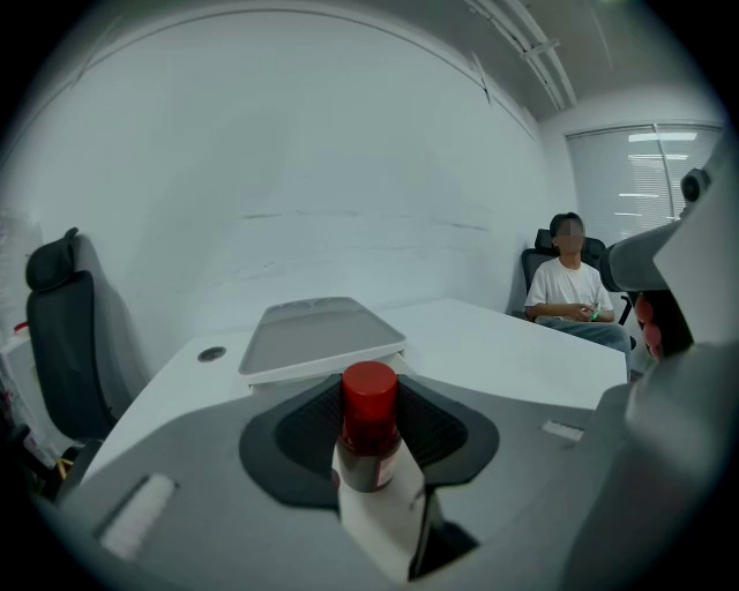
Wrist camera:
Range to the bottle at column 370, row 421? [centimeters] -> It's about 8.2 cm away.
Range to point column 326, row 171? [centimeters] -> It's about 43.5 cm away.
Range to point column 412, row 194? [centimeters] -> It's about 55.8 cm away.
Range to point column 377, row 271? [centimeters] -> It's about 56.0 cm away.
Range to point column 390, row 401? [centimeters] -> It's about 8.4 cm away.
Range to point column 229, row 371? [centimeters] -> It's about 26.2 cm away.
